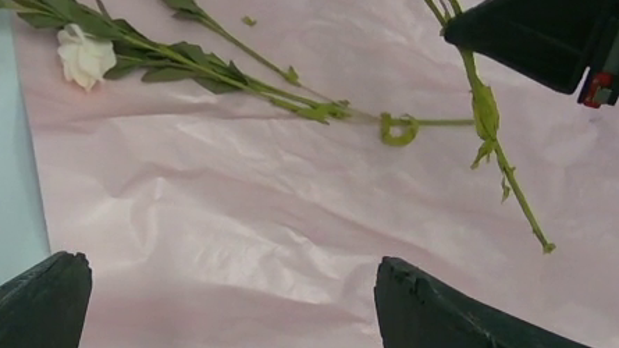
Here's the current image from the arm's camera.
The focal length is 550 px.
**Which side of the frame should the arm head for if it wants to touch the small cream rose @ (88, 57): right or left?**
left

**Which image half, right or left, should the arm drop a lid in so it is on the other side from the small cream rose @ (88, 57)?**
right

